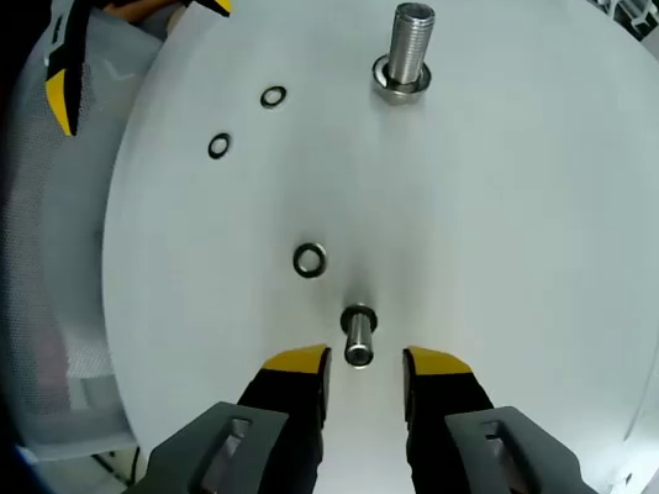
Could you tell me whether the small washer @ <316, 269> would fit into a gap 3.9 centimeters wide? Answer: yes
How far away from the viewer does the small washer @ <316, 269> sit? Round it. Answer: approximately 0.14 meters
